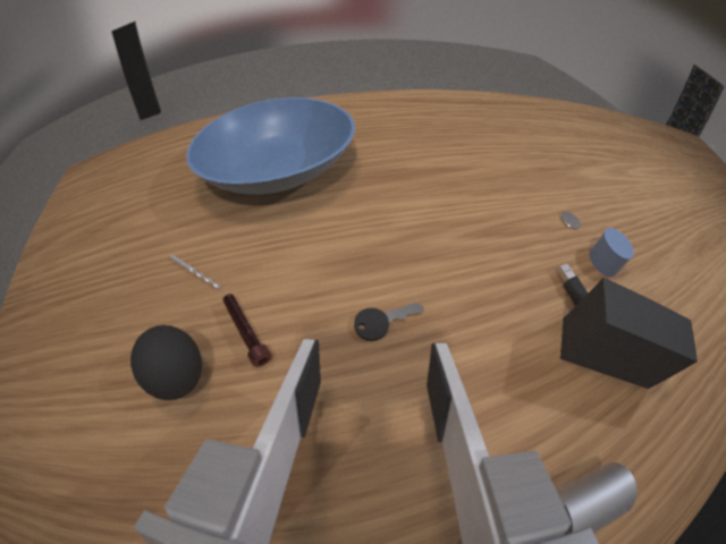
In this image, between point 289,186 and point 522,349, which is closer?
point 522,349

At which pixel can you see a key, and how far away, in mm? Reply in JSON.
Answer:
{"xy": [381, 320], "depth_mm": 176}

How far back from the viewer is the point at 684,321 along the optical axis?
0.406 feet

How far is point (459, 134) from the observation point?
311mm

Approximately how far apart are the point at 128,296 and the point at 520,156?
0.380 m

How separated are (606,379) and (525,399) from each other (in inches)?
2.64

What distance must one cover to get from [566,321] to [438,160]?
0.182 meters

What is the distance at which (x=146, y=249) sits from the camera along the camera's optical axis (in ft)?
0.676

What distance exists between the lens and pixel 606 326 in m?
0.127

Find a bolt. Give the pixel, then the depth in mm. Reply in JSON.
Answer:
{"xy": [247, 333], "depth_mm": 161}

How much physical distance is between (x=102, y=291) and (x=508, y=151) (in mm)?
400

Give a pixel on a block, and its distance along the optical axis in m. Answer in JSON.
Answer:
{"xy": [627, 336], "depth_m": 0.124}

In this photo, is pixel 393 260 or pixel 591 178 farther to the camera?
pixel 591 178

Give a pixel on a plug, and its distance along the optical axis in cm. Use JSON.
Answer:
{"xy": [572, 283], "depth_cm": 18.6}

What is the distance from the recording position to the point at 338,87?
7.724 feet

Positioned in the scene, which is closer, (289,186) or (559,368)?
(559,368)

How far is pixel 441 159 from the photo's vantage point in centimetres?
27.9

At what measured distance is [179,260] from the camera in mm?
197

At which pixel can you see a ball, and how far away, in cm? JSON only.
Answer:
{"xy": [166, 362], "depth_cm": 12.2}

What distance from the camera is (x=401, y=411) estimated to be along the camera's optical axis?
0.487 ft

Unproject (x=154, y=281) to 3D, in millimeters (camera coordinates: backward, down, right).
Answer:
(-189, 7, -147)

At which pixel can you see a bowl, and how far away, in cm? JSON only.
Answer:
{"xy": [270, 145], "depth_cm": 27.9}

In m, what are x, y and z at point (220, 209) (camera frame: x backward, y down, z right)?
(-0.232, -0.050, -0.114)
